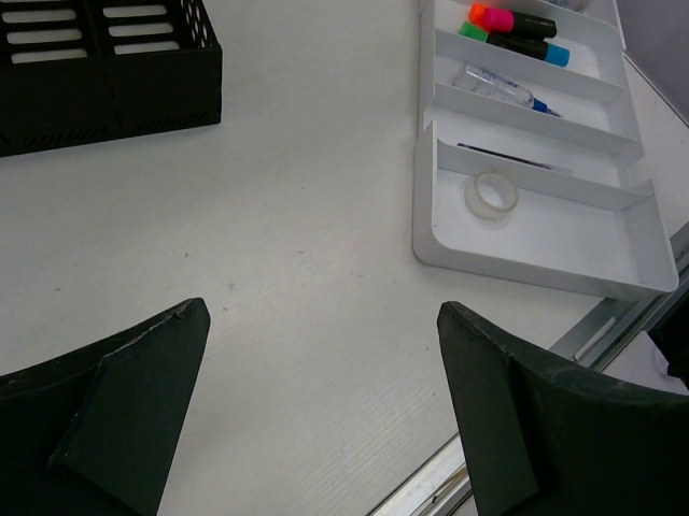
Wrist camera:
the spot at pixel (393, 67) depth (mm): 475
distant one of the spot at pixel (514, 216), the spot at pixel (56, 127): spot at pixel (514, 216)
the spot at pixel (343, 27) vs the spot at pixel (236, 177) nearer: spot at pixel (236, 177)
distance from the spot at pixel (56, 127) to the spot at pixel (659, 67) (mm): 784
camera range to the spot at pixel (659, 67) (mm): 625
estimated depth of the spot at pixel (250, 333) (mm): 336
